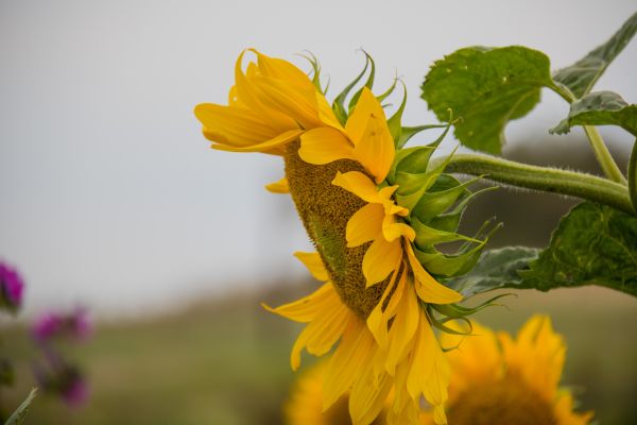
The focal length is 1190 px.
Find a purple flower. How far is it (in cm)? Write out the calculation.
Location: (63, 325)
Opposite edges: (32, 328), (90, 323)
Apparent size = √((90 - 32)² + (328 - 323)²) = 58 px
Physical size ≈ 5.1 cm
Distance = focal length × physical size / apparent size = 1190 × 5.1 / 58 = 104.6 cm
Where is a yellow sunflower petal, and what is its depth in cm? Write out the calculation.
Location: (402, 329)
Opposite edges: (392, 373), (406, 279)
Apparent size = √((406 - 392)² + (373 - 279)²) = 95 px
Physical size ≈ 4.5 cm
Distance = focal length × physical size / apparent size = 1190 × 4.5 / 95 = 56.4 cm
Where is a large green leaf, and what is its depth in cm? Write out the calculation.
Location: (486, 90)
Opposite edges: (433, 111), (549, 67)
Apparent size = √((549 - 433)² + (111 - 67)²) = 124 px
Physical size ≈ 6.7 cm
Distance = focal length × physical size / apparent size = 1190 × 6.7 / 124 = 64.3 cm
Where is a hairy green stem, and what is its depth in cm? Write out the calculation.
Location: (541, 180)
Opposite edges: (435, 158), (629, 197)
Apparent size = √((629 - 435)² + (197 - 158)²) = 198 px
Physical size ≈ 9.2 cm
Distance = focal length × physical size / apparent size = 1190 × 9.2 / 198 = 55.3 cm
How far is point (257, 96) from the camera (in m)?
0.570
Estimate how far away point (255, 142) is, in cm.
59.6
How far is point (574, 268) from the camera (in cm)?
60.4
